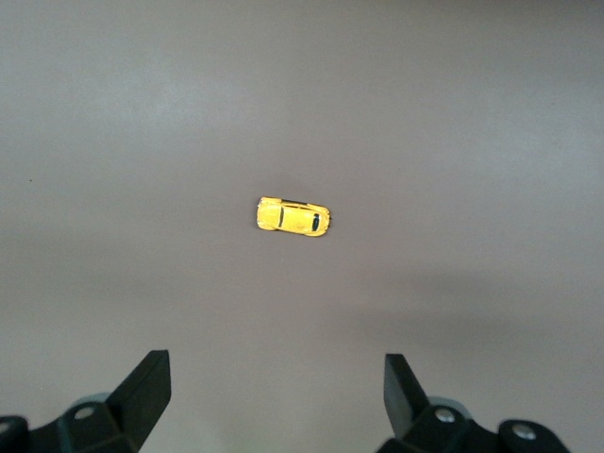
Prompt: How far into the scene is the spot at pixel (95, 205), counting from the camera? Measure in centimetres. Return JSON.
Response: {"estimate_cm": 55.7}

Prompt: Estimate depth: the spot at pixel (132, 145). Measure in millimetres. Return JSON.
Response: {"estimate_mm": 540}

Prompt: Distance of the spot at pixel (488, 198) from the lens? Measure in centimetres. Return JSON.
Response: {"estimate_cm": 53.7}

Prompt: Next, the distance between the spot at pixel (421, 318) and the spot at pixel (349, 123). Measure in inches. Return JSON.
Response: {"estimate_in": 12.6}

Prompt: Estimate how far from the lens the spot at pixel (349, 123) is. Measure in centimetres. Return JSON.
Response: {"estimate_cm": 52.5}

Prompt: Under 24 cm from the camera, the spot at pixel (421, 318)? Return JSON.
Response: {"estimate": false}

